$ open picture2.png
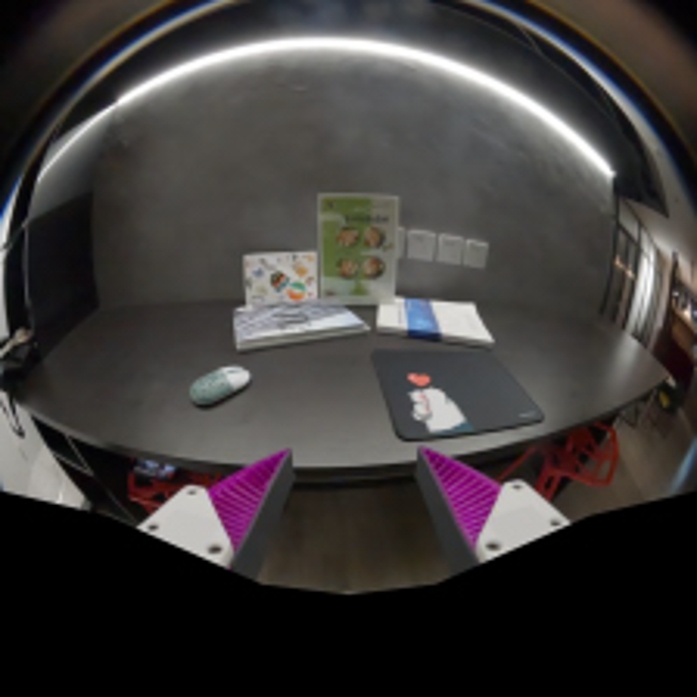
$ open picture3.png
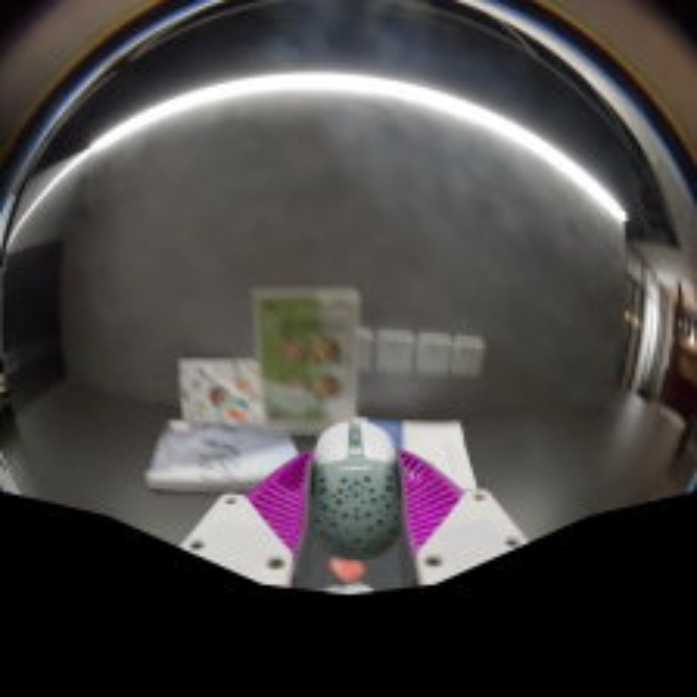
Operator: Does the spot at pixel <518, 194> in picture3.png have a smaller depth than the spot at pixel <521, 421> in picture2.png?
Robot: no
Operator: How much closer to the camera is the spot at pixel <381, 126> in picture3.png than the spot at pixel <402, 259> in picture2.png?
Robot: 0.271 m
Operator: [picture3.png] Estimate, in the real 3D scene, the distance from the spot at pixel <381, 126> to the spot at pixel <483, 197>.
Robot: 0.336 m
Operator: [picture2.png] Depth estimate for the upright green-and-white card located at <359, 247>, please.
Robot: 0.696 m
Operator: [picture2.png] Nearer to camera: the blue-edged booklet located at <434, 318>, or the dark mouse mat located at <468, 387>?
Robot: the dark mouse mat
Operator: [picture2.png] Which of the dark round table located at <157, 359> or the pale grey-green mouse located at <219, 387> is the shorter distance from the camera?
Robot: the pale grey-green mouse
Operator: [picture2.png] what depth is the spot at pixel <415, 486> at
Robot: 1.351 m
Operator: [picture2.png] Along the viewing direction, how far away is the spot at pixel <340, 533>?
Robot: 1.079 m
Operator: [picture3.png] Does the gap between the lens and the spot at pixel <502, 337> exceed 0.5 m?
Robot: yes
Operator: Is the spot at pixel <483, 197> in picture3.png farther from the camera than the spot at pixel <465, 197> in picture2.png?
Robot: no
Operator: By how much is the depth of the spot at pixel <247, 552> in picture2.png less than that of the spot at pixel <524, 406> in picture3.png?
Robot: 0.666 m
